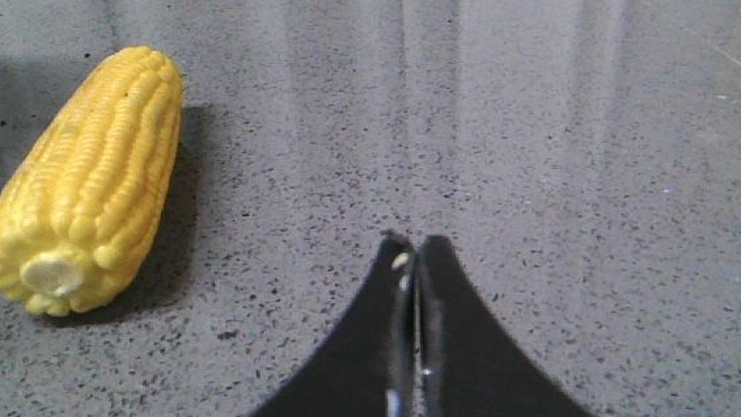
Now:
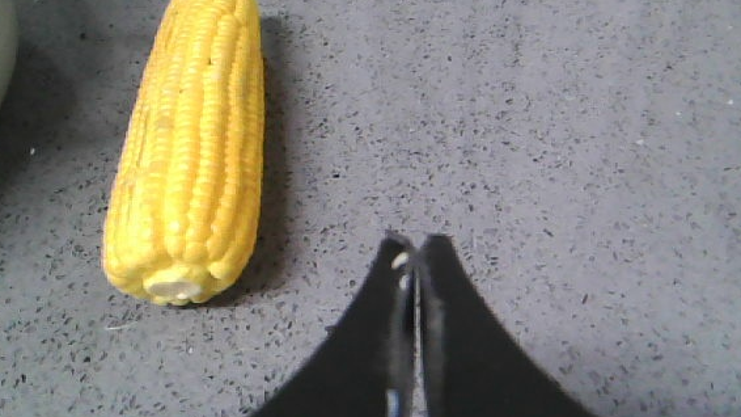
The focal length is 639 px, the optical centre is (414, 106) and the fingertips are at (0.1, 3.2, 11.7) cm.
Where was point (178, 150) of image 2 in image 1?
[81, 146]
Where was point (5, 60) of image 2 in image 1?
out of view
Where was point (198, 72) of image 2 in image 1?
[112, 100]
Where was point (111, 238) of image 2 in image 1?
out of view
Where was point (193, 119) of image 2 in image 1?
[100, 128]
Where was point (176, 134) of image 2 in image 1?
[81, 137]
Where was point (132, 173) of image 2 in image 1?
[29, 166]
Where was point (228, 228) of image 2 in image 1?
[121, 212]
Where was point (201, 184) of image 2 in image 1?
[99, 170]
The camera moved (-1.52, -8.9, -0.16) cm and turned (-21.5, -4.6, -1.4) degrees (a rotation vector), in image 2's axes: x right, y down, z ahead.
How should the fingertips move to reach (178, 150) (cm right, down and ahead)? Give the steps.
Match in image 1: (81, 146)
Lens distortion: small
With the camera's turn undone = (81, 146) rotated by (21.5, 4.6, 1.4) degrees = (132, -105)
Shift in y = -105 - 150 = -255 px
Pixels from centre = -105 - 106 = -211 px
Depth = (focal length * move down - pixels from centre * move ahead) / shift = (639 * (-8.9) - (-211) * (-0.16)) / (-255) = (-5687.1 - 33.76) / (-255) = -5720.86 / (-255) = 22.4 cm
Right of the camera = (x - centre x) * depth / focal length = (178 - 414) * 22.4 / 639 = -8.3 cm
Down from the camera = (y - centre y) * depth / focal length = (150 - 106) * 22.4 / 639 = 1.5 cm
From the fingertips = (right, down, depth) - fingertips = (-8.3, 1.5, 22.4) - (0.1, 3.2, 11.7) = (-8.4, -1.7, 10.7) cm
Would the fingertips close on that exact spot? no
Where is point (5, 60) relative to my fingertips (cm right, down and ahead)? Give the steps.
Match in image 1: out of view, so can't triangulate
Depth: about 29.7 cm
Right of the camera: about -18.8 cm
Down from the camera: about -2.1 cm
From the fingertips = (right, down, depth) - fingertips = (-18.8, -2.1, 29.7) - (0.1, 3.2, 11.7) = (-18.9, -5.3, 18.0) cm
Would the fingertips close on that exact spot? no
